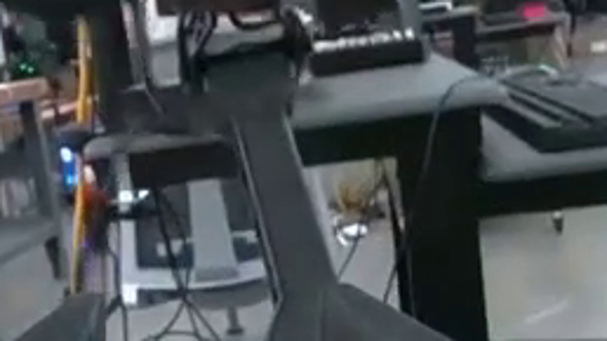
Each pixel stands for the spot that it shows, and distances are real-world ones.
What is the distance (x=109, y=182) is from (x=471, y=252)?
41.9cm

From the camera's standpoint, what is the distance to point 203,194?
1.87m

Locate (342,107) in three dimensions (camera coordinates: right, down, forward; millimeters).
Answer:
(37, -69, 860)

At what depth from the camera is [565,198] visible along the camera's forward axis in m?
0.83

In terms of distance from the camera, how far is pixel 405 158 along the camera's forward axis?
2.765 ft

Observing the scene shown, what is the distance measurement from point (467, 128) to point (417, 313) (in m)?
0.21

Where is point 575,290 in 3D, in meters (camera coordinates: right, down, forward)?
(0.905, 0.414, 2.820)

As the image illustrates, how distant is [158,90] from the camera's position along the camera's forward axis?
2.734 ft

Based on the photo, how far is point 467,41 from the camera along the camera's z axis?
3335mm

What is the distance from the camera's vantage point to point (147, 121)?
84.9 centimetres

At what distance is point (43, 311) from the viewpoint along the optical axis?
9.525 feet

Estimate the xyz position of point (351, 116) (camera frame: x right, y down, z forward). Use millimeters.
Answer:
(46, -57, 837)

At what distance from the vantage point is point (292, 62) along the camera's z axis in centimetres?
58.3

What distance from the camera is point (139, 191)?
2.996ft
